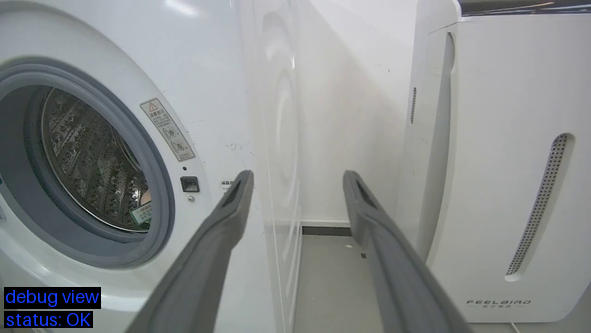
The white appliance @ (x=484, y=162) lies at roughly 15.2 inches from the camera.
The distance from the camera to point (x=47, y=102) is 15.3 inches.
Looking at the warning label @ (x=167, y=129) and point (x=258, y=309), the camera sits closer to the warning label @ (x=167, y=129).
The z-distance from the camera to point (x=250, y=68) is 9.4 inches.
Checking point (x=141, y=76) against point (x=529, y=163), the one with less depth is point (x=141, y=76).
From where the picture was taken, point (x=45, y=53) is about 10.3 inches away.
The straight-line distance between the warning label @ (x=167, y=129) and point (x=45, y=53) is 7.0 inches.
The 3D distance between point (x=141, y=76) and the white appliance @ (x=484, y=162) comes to 20.8 inches.
